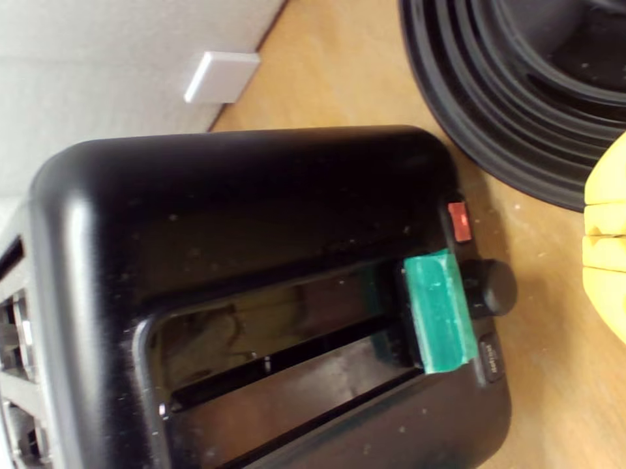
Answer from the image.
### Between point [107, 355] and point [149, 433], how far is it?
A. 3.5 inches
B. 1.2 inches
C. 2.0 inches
B. 1.2 inches

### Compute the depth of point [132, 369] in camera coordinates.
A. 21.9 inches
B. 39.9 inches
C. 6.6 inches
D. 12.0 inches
C. 6.6 inches

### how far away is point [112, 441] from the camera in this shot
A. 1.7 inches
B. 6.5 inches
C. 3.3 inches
B. 6.5 inches

